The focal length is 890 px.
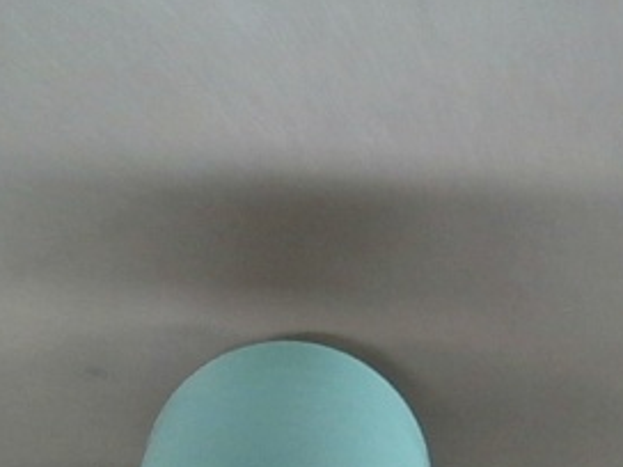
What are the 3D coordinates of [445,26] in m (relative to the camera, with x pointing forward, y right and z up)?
(0.228, 0.034, 0.052)

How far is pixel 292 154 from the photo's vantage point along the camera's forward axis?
0.763ft

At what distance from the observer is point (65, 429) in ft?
0.800

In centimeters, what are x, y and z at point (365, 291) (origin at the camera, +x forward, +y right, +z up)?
(23.7, 1.4, -1.6)

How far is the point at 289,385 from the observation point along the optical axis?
0.192m

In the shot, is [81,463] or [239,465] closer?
[239,465]

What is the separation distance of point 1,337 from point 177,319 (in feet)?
0.159

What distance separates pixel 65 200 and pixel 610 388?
0.156 meters

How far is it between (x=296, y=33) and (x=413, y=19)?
29 millimetres

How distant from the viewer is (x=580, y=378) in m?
0.240

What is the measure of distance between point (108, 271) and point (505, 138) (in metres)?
0.110

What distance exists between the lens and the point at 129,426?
0.799 feet

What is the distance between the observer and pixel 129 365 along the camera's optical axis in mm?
241

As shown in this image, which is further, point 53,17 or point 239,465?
point 53,17

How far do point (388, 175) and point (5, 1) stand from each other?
105 millimetres

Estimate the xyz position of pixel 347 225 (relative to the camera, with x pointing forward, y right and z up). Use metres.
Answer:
(0.235, 0.009, 0.002)

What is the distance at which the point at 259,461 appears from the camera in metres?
0.158

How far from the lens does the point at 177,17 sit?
0.228 metres

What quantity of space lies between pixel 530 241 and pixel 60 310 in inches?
4.99

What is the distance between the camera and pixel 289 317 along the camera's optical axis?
9.39 inches
